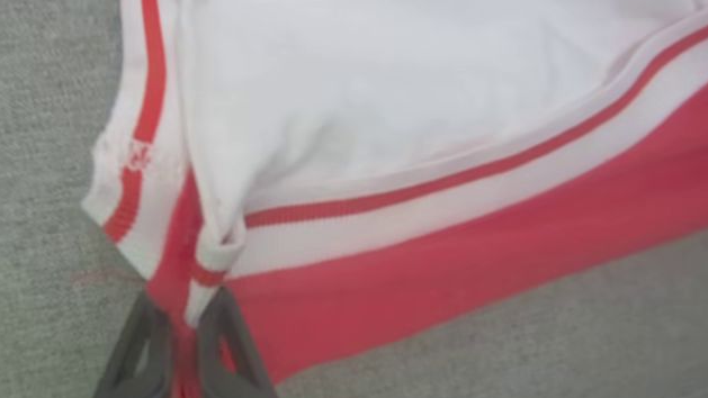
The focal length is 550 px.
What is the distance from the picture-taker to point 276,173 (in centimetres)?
11.2

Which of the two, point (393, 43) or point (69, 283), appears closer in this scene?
point (69, 283)

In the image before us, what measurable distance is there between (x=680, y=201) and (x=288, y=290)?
110 mm

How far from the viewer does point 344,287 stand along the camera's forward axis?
0.12 metres

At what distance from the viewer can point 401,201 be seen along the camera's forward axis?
5.00 inches

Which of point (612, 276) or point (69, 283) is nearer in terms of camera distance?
point (69, 283)

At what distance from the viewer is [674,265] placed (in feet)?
0.54

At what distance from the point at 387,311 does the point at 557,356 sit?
48 mm

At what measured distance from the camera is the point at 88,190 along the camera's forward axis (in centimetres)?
11.0

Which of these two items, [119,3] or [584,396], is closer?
[119,3]

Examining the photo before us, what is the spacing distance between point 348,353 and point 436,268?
28 mm

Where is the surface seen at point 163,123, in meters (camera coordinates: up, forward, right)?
(0.016, 0.111, -0.038)

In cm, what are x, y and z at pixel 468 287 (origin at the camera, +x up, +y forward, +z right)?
(-2.1, 14.0, 2.7)

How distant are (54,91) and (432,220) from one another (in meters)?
0.09

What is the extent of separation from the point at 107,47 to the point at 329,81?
0.05 meters

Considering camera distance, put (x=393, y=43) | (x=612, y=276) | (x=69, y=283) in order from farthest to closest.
(x=612, y=276)
(x=393, y=43)
(x=69, y=283)

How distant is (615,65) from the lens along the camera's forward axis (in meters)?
0.16

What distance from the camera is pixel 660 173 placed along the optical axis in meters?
0.16

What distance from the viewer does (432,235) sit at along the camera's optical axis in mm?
131

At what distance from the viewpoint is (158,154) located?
10.8 centimetres

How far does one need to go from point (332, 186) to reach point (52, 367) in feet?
0.23

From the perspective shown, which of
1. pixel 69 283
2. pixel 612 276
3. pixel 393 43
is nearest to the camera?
pixel 69 283

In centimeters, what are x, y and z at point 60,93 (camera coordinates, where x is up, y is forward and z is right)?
(2.4, 11.2, -6.3)
